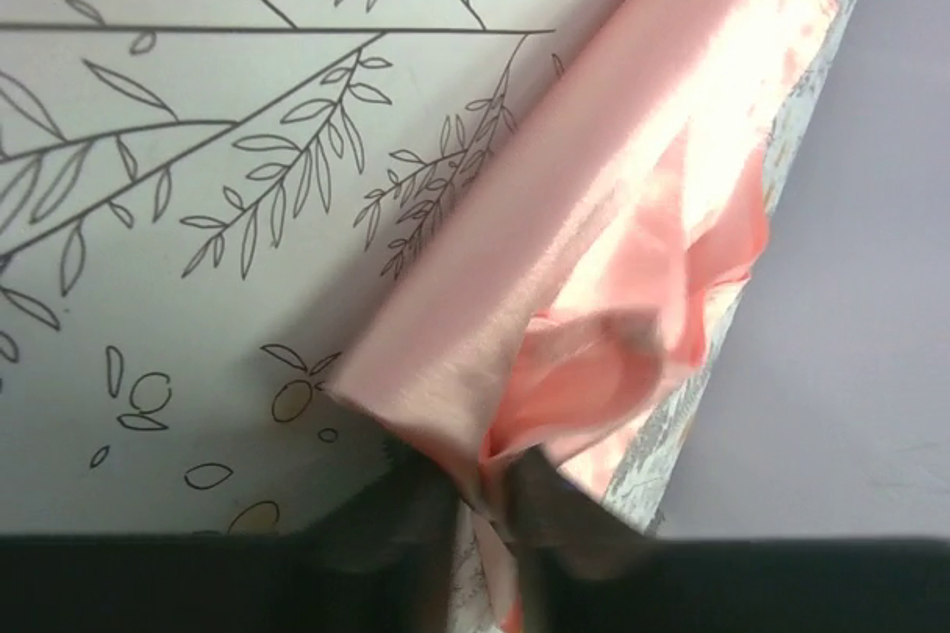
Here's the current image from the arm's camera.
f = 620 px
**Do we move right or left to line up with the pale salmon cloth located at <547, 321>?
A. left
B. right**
B

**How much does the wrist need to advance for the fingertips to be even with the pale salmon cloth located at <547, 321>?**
1.1 centimeters.

